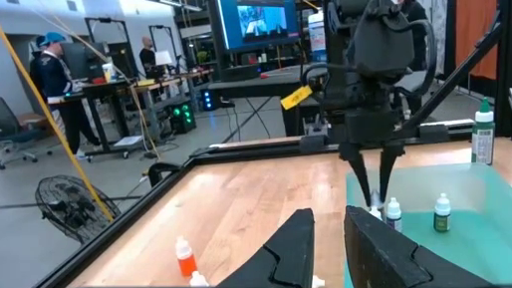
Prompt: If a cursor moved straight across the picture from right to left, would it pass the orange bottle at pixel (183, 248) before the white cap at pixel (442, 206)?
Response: no

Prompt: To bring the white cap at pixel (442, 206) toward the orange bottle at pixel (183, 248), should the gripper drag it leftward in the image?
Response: yes

